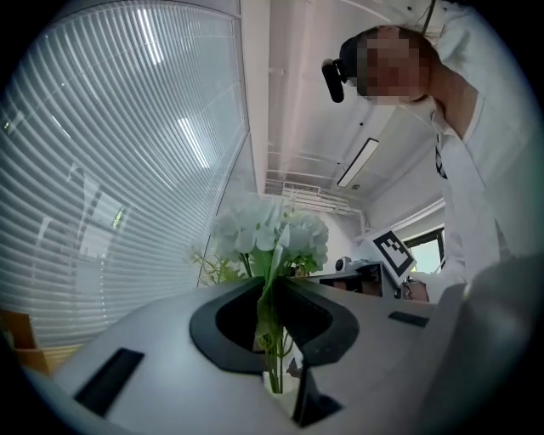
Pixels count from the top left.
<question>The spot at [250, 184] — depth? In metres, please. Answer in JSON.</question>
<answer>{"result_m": 1.783}</answer>
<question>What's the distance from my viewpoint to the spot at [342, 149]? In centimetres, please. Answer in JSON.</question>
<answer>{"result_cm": 228.7}</answer>
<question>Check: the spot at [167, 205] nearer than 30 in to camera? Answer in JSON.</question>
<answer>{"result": true}</answer>
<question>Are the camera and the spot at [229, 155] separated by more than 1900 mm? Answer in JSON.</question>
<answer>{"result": false}</answer>
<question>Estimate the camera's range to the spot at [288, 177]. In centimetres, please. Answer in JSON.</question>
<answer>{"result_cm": 335.8}</answer>
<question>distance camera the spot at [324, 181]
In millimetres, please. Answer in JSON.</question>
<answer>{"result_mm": 3227}</answer>
